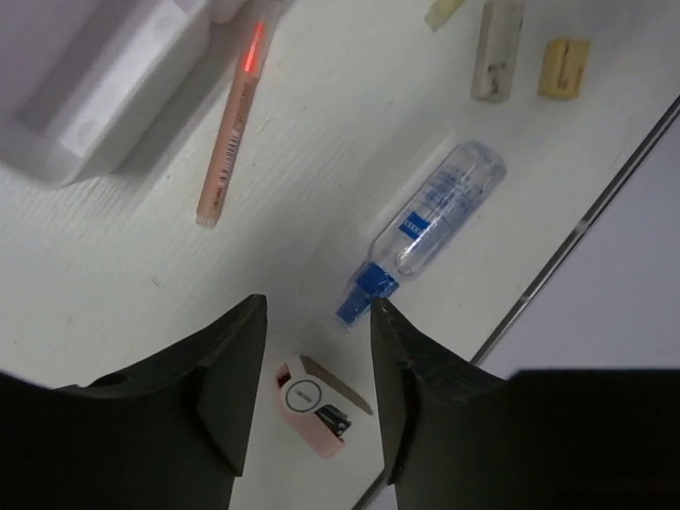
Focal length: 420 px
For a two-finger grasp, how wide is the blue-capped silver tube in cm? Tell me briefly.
The breadth of the blue-capped silver tube is about 3.2 centimeters.
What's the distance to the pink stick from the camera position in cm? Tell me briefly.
Along the camera's viewing axis, the pink stick is 21.1 centimeters out.
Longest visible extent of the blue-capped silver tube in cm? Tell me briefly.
Along its longest axis, the blue-capped silver tube measures 13.0 centimeters.
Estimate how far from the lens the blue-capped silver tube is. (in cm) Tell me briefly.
The range from the camera to the blue-capped silver tube is 23.1 centimeters.
